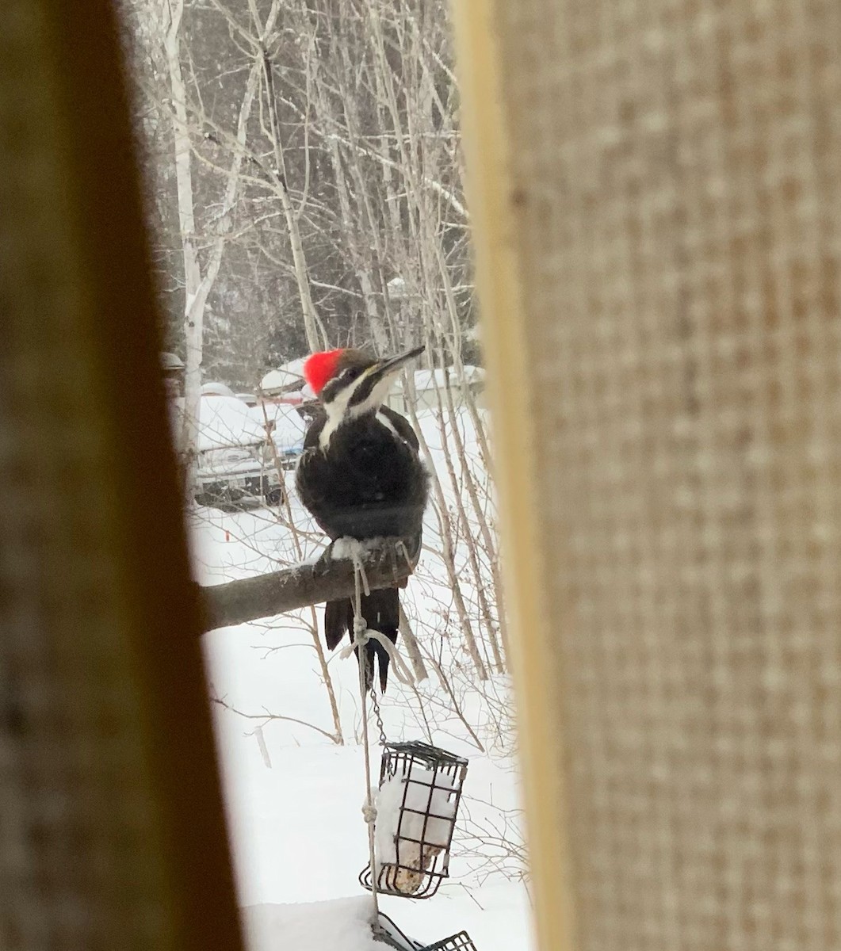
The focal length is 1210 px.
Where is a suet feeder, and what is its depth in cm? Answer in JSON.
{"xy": [414, 819], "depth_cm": 123.5}
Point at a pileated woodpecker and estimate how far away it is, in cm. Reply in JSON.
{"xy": [361, 479], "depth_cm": 122.4}
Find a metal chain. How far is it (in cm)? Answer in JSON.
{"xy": [378, 715], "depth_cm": 127.1}
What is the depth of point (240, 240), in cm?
120.4
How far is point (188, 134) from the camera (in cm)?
115.0
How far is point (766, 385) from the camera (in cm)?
58.4
